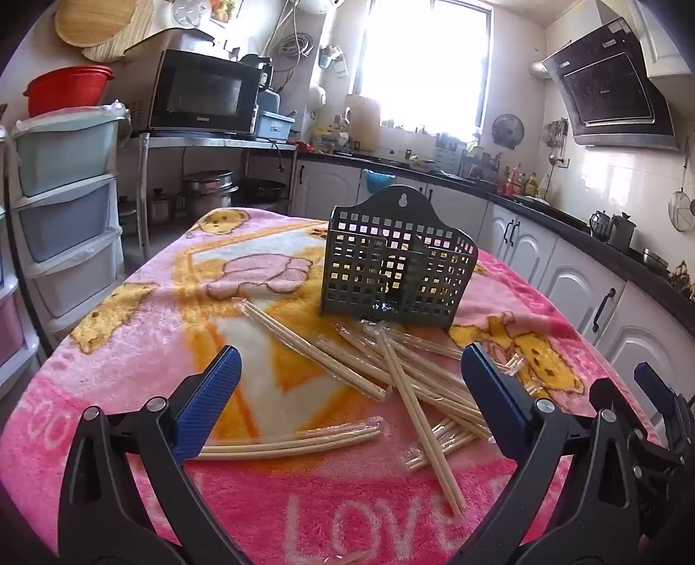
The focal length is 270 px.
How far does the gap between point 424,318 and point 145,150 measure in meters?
0.761

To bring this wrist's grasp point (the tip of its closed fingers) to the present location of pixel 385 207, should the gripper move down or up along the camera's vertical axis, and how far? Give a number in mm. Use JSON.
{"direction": "up", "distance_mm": 126}

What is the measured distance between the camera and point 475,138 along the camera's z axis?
1757 millimetres

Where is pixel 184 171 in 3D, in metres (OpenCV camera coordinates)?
(-0.810, -0.532, 1.087)

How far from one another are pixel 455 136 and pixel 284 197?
1.442 meters

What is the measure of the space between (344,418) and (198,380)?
0.489 ft

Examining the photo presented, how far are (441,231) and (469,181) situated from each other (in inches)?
62.78

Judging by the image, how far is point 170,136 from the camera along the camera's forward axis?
1.934 ft

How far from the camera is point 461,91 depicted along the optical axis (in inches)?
67.73

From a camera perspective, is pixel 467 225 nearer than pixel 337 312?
No

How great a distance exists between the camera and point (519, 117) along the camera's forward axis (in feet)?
5.169

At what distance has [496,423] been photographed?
0.070 m

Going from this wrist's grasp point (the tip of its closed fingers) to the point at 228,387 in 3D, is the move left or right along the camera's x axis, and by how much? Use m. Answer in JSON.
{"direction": "left", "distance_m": 0.047}

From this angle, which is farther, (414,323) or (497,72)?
(497,72)

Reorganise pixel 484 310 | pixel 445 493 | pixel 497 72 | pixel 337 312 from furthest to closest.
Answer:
pixel 497 72 → pixel 484 310 → pixel 337 312 → pixel 445 493

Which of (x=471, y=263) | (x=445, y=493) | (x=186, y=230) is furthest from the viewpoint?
(x=186, y=230)

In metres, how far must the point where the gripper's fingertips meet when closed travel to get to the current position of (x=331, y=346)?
0.145

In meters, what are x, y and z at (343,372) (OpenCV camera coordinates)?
(-0.003, 0.088, 0.239)

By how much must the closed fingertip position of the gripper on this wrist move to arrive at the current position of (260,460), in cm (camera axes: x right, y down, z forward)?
(-6.0, 9.2, 1.6)

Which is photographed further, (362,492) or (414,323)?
(414,323)

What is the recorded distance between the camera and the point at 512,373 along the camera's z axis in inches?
10.29

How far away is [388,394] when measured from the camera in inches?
8.74

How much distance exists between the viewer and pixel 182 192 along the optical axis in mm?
895

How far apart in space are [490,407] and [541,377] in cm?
28.1

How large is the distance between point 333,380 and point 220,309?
162mm

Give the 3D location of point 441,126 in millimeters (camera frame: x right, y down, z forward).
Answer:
(784, -1245, 1859)

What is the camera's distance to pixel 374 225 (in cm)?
34.8
